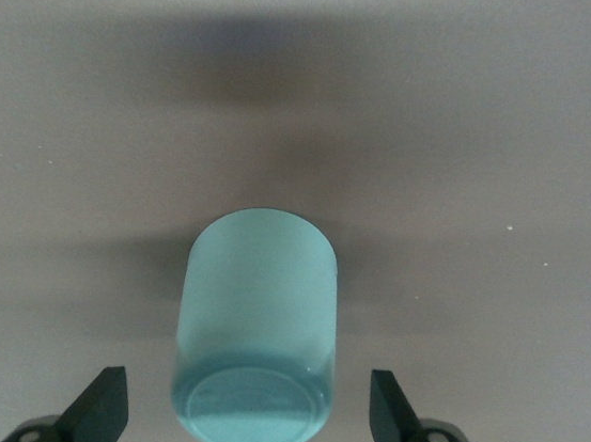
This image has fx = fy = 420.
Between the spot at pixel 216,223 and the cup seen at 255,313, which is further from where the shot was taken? spot at pixel 216,223
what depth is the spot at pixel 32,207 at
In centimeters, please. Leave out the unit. 18.9
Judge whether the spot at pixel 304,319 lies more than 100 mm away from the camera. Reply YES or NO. YES
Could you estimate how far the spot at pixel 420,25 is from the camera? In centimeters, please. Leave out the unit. 16.1
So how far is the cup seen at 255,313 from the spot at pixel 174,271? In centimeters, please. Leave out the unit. 8.3
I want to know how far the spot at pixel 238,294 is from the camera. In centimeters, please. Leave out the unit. 15.1
